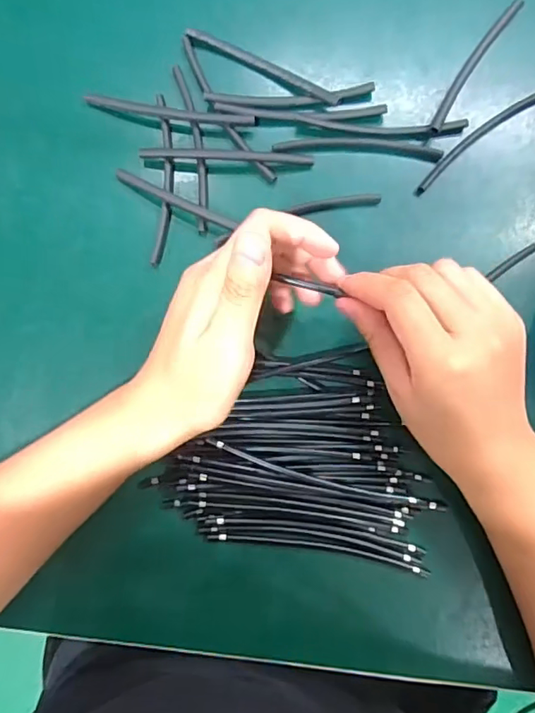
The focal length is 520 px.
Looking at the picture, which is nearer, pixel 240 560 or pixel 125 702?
pixel 125 702

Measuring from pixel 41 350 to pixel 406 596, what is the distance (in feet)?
0.926

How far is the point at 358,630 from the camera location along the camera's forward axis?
0.326 m

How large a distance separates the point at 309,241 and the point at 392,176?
0.119 m

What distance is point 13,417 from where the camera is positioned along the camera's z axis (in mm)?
335

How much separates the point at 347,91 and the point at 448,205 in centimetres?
10.3

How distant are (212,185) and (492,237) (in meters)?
0.192

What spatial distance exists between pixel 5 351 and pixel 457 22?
0.380 m

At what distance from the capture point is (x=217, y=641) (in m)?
0.329

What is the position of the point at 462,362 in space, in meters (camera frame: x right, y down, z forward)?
(0.094, 0.003, 0.250)

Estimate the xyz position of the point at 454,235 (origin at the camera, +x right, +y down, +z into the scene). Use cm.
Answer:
(12.7, -8.3, 35.4)

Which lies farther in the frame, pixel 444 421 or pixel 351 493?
pixel 351 493

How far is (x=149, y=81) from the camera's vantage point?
1.151 feet

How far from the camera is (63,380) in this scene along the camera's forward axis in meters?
0.338

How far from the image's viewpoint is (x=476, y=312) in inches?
10.34

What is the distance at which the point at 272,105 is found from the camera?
1.149ft

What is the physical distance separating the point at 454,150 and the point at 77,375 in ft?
0.968

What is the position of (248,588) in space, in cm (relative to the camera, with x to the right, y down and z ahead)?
(-1.2, 14.7, 32.9)

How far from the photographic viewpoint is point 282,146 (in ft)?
1.160

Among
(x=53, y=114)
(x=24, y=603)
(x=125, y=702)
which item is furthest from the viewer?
(x=53, y=114)

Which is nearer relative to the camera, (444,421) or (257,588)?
(444,421)

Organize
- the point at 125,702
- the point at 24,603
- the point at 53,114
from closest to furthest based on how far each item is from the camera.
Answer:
the point at 125,702 < the point at 24,603 < the point at 53,114

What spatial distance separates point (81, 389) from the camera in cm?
34.2
